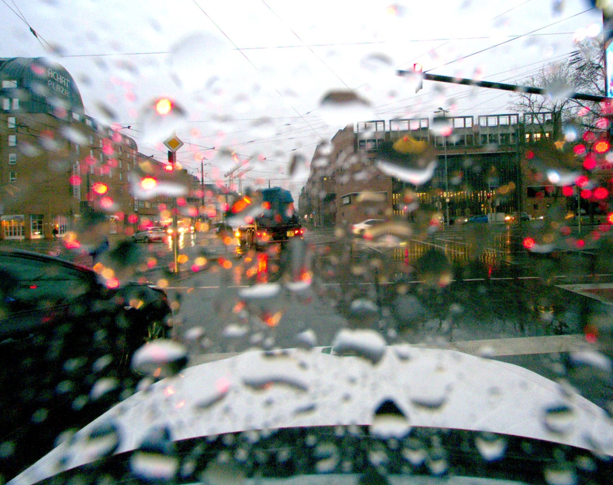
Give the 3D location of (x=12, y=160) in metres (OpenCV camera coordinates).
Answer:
(-44.45, -12.51, 57.42)

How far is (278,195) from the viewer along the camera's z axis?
19.3m

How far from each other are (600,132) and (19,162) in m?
71.4

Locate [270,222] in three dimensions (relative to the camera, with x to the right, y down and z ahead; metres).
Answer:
(-1.94, -1.14, 19.67)

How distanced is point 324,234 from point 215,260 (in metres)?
6.75

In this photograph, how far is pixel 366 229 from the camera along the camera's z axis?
28665mm

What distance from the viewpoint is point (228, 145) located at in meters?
11.2

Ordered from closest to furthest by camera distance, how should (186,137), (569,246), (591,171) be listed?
1. (186,137)
2. (591,171)
3. (569,246)

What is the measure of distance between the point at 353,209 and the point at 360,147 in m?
12.1

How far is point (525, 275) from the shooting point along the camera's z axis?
8163 millimetres

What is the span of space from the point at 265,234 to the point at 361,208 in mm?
49284

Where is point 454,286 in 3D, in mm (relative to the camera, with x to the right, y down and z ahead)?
(17661, 5224, 39736)

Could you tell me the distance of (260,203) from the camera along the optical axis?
19.1 metres

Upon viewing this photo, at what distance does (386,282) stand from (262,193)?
1212 cm

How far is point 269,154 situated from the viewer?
18.8 meters

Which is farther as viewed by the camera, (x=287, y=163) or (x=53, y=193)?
(x=53, y=193)

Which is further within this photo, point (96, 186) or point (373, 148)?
point (96, 186)

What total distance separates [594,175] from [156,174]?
1545 cm

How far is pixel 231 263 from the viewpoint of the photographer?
1256cm

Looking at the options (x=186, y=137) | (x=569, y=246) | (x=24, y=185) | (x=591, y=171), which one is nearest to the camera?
(x=186, y=137)

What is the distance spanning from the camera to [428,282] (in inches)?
303

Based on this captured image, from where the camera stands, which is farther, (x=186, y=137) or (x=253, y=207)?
(x=253, y=207)

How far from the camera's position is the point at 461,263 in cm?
3942
